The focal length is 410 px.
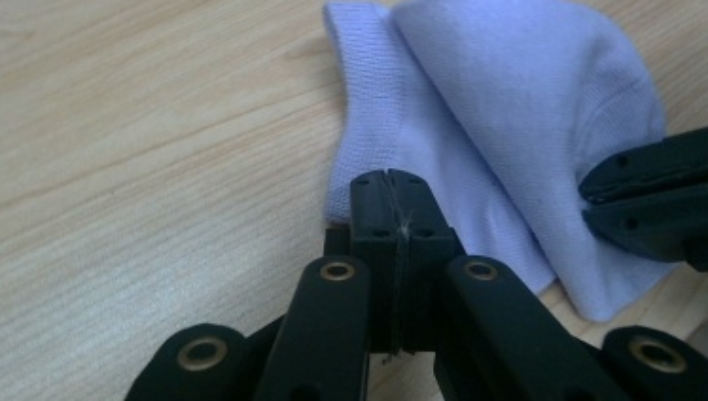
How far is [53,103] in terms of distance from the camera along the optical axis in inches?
4.94

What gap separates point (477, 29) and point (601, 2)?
90 mm

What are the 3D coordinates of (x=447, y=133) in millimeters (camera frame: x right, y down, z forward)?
(24, -17, 105)

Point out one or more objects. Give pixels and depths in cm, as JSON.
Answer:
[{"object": "table", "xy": [133, 108], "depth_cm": 12.6}, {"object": "folded sock", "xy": [504, 108], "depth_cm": 10.4}]

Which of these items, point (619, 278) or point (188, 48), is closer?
point (619, 278)

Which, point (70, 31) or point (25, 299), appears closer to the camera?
point (25, 299)

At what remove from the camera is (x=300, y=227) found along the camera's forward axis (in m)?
0.112

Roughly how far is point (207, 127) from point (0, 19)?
0.292 ft

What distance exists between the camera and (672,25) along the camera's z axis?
0.152 m

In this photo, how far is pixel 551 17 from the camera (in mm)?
103

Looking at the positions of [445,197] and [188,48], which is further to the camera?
[188,48]

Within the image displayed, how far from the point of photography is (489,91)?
103 mm

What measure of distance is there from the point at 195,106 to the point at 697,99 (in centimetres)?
16.5

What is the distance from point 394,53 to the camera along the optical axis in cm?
10.7

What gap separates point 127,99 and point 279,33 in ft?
0.179

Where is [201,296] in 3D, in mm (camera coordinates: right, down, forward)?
(-39, 24, 104)

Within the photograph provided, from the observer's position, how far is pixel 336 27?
118mm

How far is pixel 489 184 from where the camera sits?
3.99 inches
